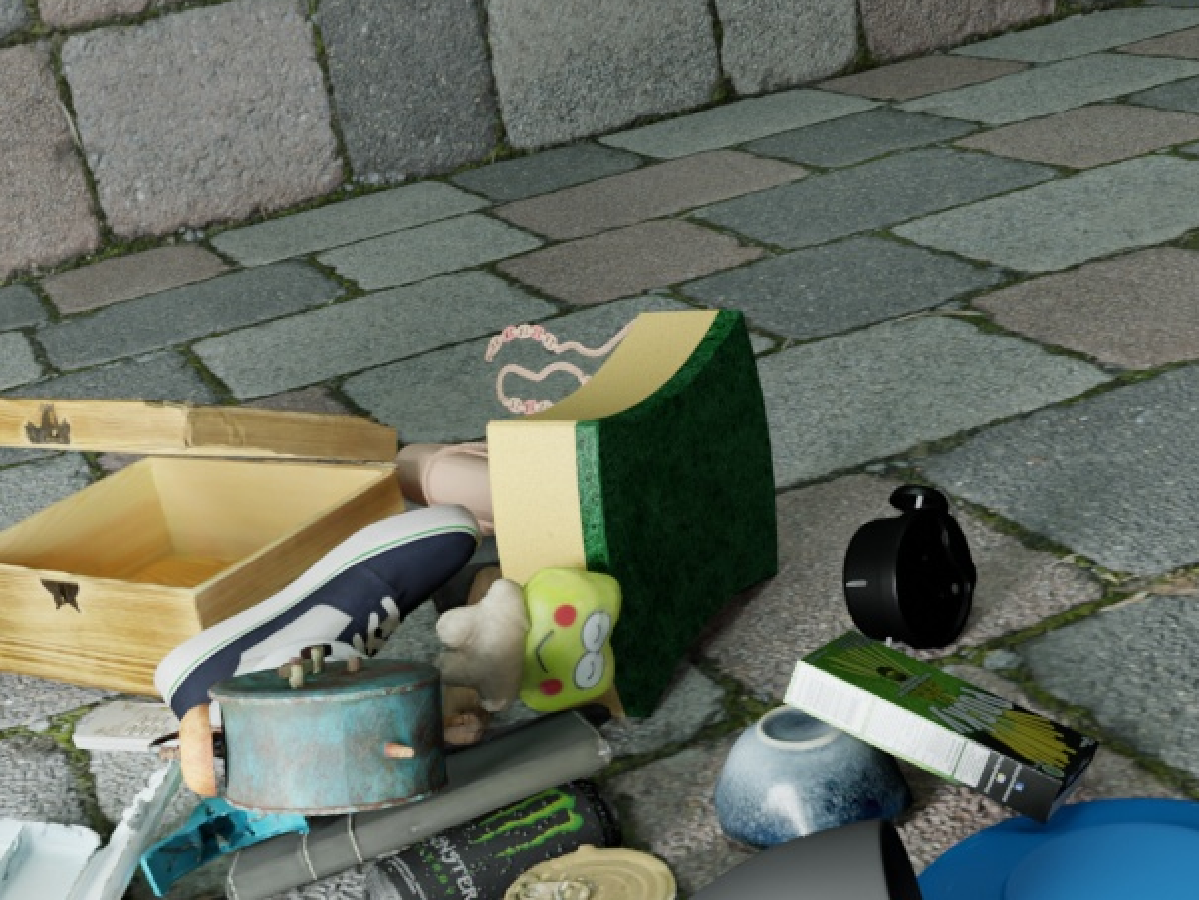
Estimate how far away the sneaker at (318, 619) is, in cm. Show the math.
Edge pixels: (175, 714), (477, 522)
Actual size parallel to the image plane ≈ 23.2 cm
Size in pixels = √((477 - 175)² + (714 - 522)²) = 358 px
Focal length ≈ 1830 px
Depth = focal length × actual size / size in pixels = 1830 × 23.2 / 358 = 118.6 cm
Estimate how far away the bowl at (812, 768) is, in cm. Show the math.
Edge pixels: (713, 793), (910, 793)
Actual size parallel to the image plane ≈ 10.7 cm
Size in pixels = 910 - 713 = 197 px
Depth = focal length × actual size / size in pixels = 1830 × 10.7 / 197 = 99.4 cm
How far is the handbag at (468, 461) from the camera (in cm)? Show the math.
Edge pixels: (634, 319), (487, 532)
Actual size parallel to the image plane ≈ 20.1 cm
Size in pixels = √((634 - 487)² + (532 - 319)²) = 259 px
Depth = focal length × actual size / size in pixels = 1830 × 20.1 / 259 = 142.0 cm
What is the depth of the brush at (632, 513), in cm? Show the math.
Edge pixels: (644, 313), (644, 716)
Actual size parallel to the image plane ≈ 26.2 cm
Size in pixels = 716 - 313 = 403 px
Depth = focal length × actual size / size in pixels = 1830 × 26.2 / 403 = 119.0 cm
